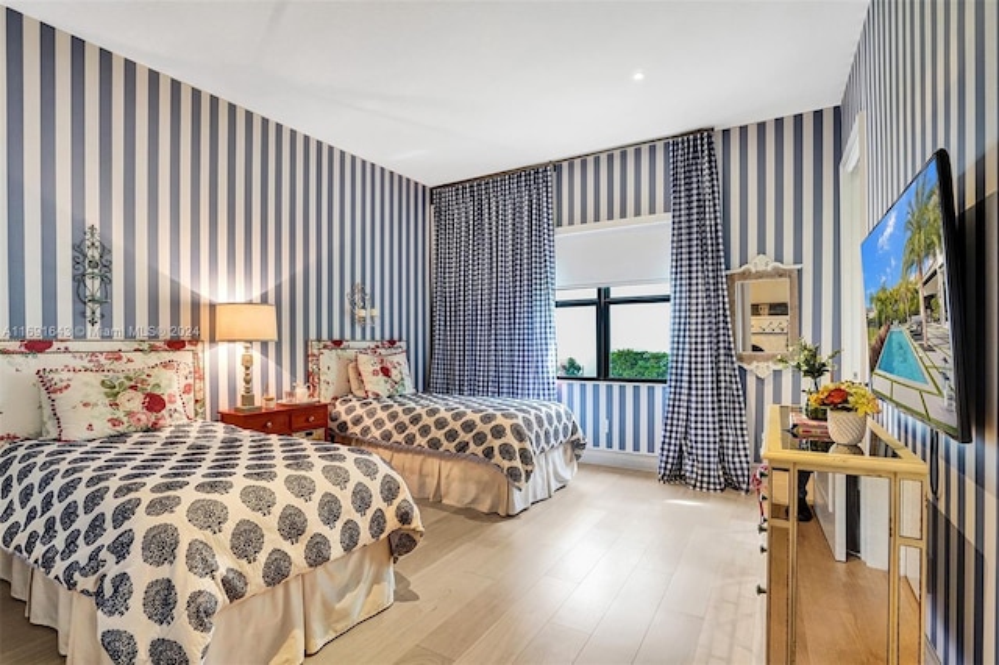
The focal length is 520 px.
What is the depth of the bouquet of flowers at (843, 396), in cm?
174.1
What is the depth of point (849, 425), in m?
1.690
